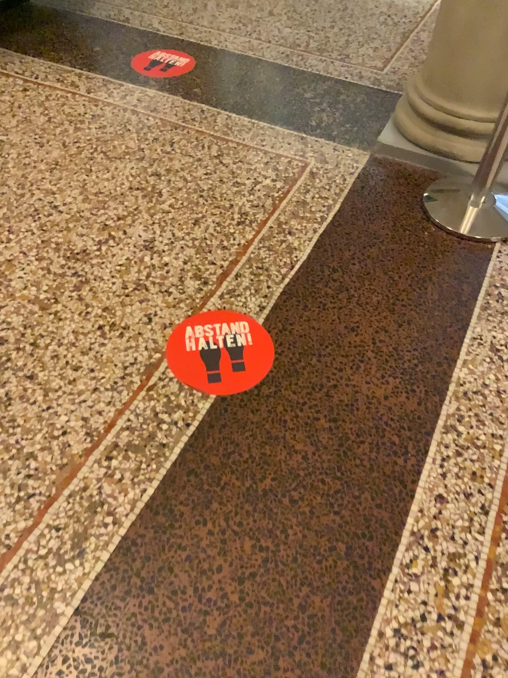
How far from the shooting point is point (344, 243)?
187cm

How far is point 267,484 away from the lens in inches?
51.3

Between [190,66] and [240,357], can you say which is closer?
[240,357]

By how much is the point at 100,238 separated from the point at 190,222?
30cm

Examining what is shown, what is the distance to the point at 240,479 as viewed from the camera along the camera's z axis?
1.31 metres

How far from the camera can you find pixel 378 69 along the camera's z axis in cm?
279

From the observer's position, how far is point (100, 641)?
1.07m

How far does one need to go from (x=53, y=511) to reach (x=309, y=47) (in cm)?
257

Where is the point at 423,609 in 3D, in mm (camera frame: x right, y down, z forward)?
(344, 558, 1140)

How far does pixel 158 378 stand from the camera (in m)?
1.49

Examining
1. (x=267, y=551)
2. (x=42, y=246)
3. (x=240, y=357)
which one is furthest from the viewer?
(x=42, y=246)

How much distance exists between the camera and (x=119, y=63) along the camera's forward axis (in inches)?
105

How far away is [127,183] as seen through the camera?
205 cm

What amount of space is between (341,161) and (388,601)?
1.61 metres

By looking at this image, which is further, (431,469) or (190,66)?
(190,66)

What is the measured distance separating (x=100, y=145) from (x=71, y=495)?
1446 millimetres

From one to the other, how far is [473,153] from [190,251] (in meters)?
1.11

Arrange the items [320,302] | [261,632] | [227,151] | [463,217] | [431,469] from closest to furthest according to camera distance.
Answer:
[261,632] → [431,469] → [320,302] → [463,217] → [227,151]

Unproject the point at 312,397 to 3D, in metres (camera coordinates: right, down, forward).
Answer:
(0.15, 0.17, 1.46)

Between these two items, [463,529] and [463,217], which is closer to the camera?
[463,529]

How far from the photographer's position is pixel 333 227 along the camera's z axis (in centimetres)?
192

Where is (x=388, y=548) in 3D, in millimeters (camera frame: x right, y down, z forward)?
(293, 465, 1217)

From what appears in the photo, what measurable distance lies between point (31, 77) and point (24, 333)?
157 cm
